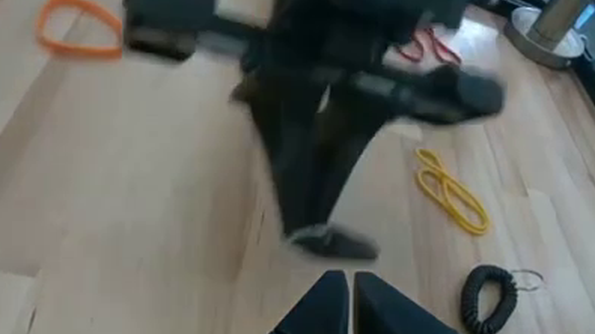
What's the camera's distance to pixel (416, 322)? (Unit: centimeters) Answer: 7.6
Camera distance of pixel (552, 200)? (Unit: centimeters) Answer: 40.3
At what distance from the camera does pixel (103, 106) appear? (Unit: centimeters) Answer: 30.7
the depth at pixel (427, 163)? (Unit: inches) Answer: 14.8
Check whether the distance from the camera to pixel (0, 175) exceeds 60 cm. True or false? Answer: False
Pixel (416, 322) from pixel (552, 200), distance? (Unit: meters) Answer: 0.381
